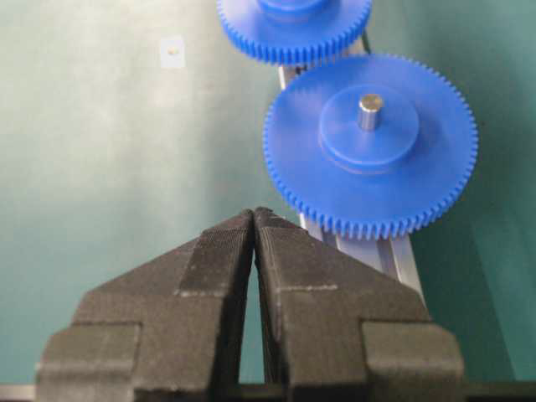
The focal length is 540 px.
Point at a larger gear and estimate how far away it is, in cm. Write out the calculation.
Position in the image: (383, 182)
Edges: (273, 181), (470, 113)
Apparent size = √((470 − 273)² + (181 − 113)²) = 208 px
Actual size ≈ 12.0 cm
Depth = focal length × actual size / apparent size = 540 × 12.0 / 208 = 31.2 cm
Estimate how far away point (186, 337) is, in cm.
7.5
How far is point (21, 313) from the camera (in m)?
0.34
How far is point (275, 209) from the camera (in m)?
0.35
